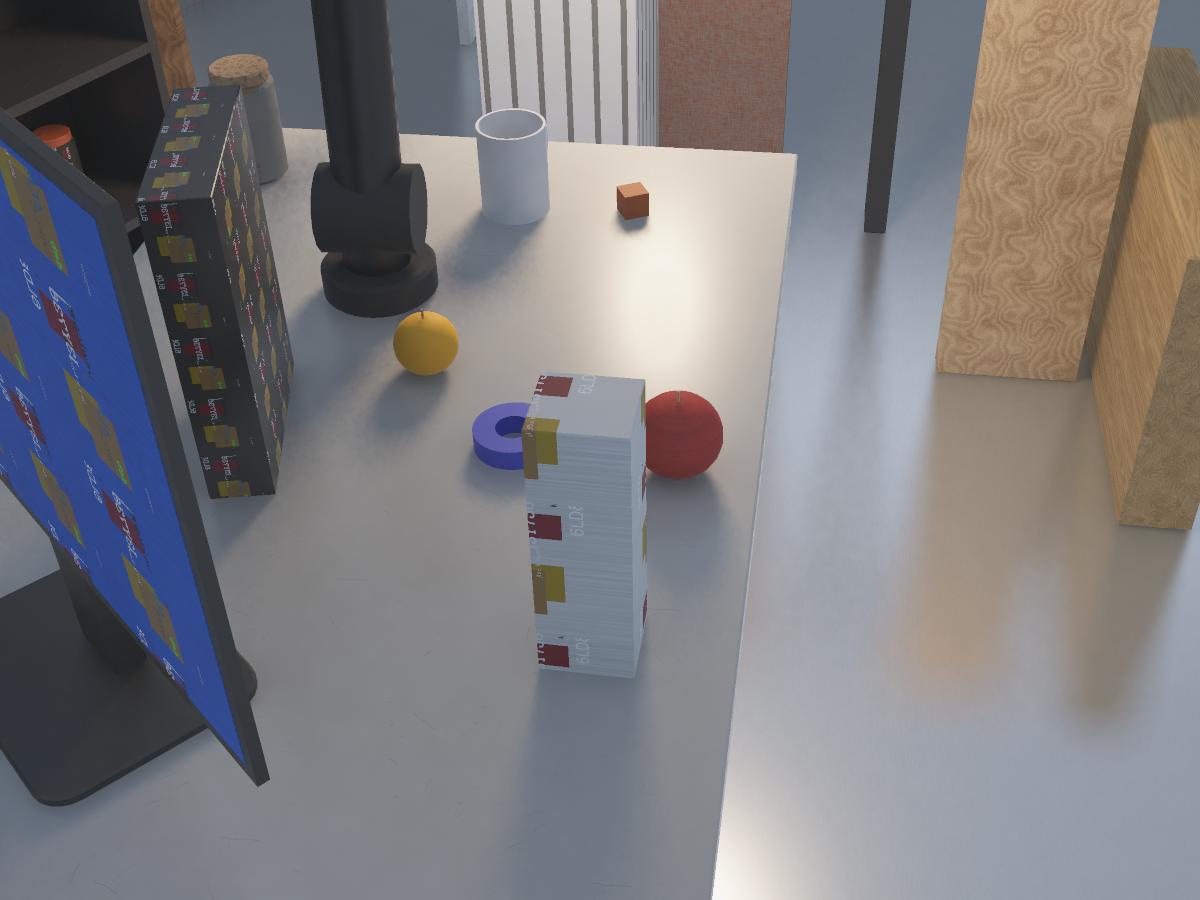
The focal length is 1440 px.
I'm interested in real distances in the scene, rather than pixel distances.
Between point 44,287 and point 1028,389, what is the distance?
245.9cm

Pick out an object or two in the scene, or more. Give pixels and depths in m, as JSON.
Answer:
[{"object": "mug", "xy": [513, 166], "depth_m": 1.526}, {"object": "box", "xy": [587, 521], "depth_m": 0.961}]

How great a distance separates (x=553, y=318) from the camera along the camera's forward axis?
142.4 centimetres

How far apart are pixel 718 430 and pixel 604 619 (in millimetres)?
245

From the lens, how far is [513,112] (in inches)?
61.61

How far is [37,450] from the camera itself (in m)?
0.875

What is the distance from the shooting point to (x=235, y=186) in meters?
1.143

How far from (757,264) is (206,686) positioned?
33.83 inches

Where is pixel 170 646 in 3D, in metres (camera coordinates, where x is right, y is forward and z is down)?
(-0.244, 0.820, 0.112)

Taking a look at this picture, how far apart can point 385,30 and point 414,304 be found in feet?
0.874

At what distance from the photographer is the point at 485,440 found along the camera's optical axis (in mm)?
1244

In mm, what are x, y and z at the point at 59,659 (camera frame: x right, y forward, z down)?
(-399, 1066, 155)

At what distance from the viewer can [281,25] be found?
4.440 metres

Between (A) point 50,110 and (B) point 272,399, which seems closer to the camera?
(B) point 272,399

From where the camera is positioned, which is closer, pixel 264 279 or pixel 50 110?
pixel 264 279

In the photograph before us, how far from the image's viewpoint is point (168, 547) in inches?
28.56

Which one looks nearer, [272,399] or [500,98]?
[272,399]

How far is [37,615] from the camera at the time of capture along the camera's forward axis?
110.3 centimetres
